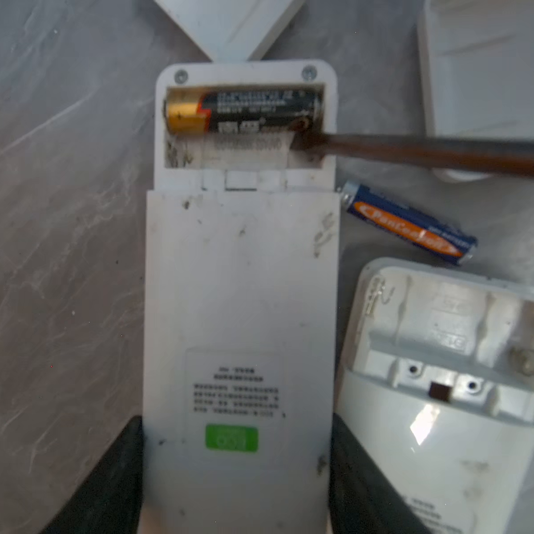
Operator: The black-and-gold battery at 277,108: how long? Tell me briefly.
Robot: 44 mm.
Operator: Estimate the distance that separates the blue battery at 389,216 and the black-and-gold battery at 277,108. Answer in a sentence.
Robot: My estimate is 47 mm.
